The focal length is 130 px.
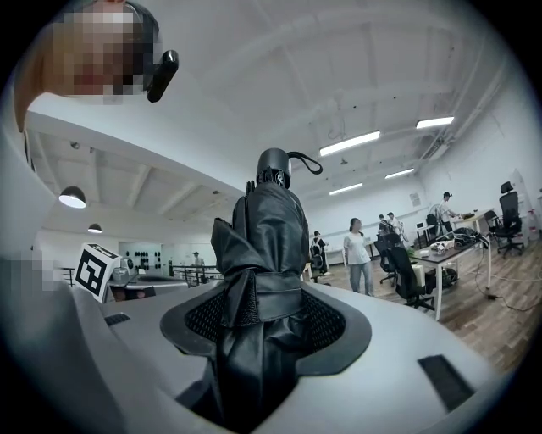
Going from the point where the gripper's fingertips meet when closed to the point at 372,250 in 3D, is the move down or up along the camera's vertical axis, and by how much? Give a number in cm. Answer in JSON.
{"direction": "down", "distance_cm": 138.5}

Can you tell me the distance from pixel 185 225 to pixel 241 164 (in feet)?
18.300

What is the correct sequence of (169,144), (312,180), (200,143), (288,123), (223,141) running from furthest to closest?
(312,180) → (288,123) → (223,141) → (200,143) → (169,144)

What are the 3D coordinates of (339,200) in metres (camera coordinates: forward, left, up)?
(5.606, -3.231, 0.815)

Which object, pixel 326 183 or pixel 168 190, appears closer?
pixel 168 190

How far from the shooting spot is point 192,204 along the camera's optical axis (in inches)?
195.15

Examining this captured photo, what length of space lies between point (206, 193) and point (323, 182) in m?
4.598

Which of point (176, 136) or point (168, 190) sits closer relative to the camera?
point (176, 136)

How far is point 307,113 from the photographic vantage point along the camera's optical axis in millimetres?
2163

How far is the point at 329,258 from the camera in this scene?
5629 millimetres

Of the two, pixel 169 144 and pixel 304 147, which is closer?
pixel 169 144

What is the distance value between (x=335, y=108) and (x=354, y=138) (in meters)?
0.864

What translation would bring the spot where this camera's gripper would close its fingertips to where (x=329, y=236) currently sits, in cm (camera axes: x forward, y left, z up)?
(561.9, -280.7, -81.9)

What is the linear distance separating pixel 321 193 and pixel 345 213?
144.0cm

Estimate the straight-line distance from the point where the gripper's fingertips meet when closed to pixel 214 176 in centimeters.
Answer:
158.4

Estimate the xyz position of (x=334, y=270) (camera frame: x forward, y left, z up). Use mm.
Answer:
(4639, -2548, -2141)

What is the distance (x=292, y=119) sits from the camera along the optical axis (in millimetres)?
2286

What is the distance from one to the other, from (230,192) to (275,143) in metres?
1.947

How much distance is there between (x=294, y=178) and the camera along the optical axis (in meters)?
4.483

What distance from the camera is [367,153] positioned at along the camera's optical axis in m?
3.350

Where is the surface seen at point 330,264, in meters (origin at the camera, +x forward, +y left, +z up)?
(5.576, -2.851, -2.249)

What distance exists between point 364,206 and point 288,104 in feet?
17.129

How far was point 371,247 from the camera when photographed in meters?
4.711

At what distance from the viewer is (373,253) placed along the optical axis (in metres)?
4.665

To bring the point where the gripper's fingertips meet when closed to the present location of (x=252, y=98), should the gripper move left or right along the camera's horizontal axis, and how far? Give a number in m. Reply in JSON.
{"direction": "left", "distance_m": 0.318}

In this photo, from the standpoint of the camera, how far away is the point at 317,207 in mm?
6104

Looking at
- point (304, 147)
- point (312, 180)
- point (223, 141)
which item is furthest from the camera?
point (312, 180)
